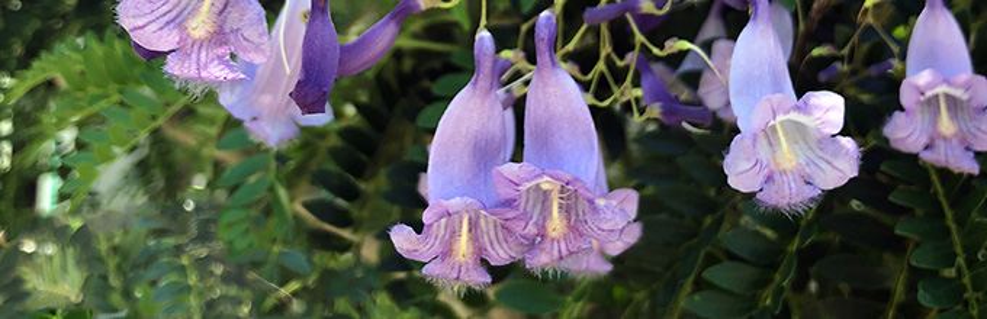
Input: Could you check if the green leaf at (738, 277) is closer to the camera than 200mm?
Options: No | Yes
Output: No
Input: Could you check if the flower tube at (558, 166) is closer to the camera than 100mm?
Options: No | Yes
Output: No
Input: Could you check if the hanging flower at (466, 187) is closer to the camera than 110mm?
Options: No | Yes
Output: No
Input: Could you check if the point at (119, 245) is closer to the camera than 200mm?
Options: No | Yes
Output: No
Input: Could you check if the point at (457, 145) is closer to the camera than 100mm?
Options: Yes | No
Output: No
Input: Could you check if the point at (275, 128) is closer to the camera than 500mm?
Options: No | Yes
Output: Yes
Input: What's the distance to the point at (100, 10) from the camera position?
Options: 384mm | 175mm
Output: 384mm
Input: What's the length of the vector from the green leaf at (738, 277) to the flower tube at (558, 166)?
Options: 36mm | 76mm | 160mm
Output: 76mm
